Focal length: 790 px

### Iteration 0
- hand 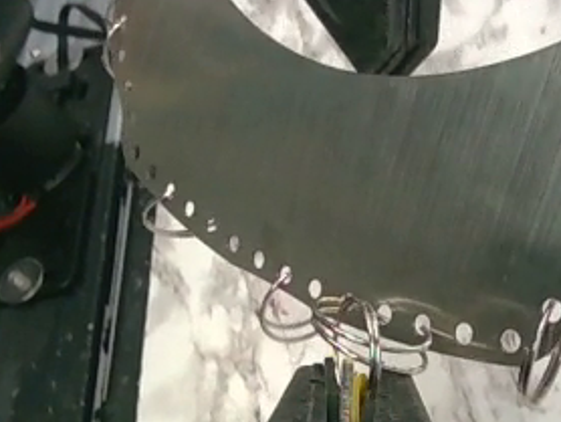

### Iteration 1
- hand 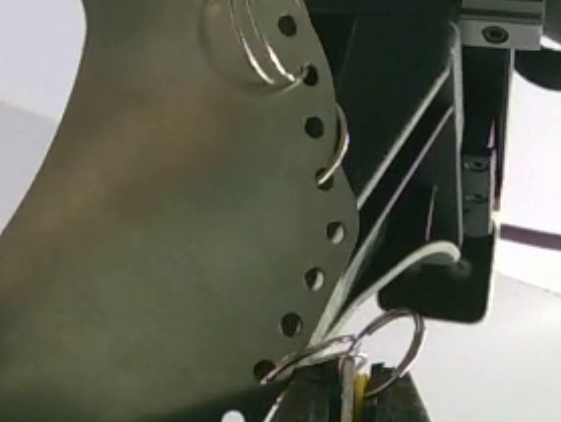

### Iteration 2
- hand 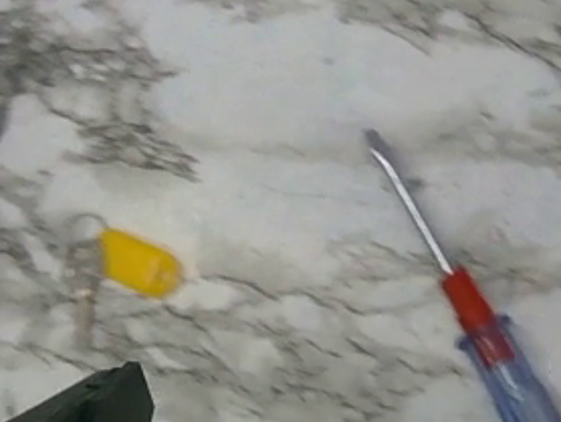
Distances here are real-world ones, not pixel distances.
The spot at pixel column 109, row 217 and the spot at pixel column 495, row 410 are 8 inches apart.
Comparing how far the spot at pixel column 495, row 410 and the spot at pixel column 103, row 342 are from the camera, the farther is the spot at pixel column 103, row 342.
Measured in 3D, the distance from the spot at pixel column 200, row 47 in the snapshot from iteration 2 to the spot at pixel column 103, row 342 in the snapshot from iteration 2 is 6 inches.
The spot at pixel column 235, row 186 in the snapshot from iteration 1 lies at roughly 6 inches from the camera.
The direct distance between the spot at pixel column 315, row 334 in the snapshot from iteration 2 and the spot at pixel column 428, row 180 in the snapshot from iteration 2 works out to 3 inches.
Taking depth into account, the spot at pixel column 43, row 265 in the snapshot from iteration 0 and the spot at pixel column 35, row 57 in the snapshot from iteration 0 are 7 inches apart.
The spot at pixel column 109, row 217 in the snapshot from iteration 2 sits 15 inches from the camera.
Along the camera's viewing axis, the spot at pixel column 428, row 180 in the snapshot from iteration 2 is 13 inches out.
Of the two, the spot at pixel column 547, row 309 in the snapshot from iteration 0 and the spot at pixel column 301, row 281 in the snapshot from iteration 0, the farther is the spot at pixel column 301, row 281 in the snapshot from iteration 0.
